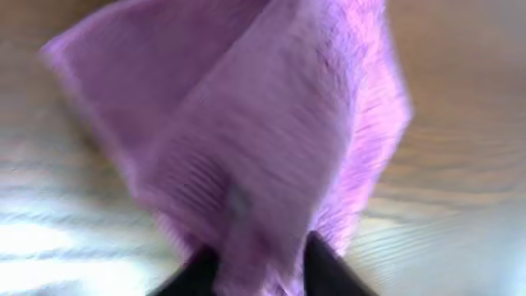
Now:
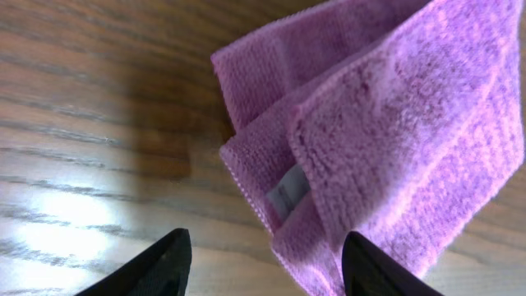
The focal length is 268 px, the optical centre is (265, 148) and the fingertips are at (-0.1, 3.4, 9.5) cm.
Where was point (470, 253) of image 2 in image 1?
[387, 215]
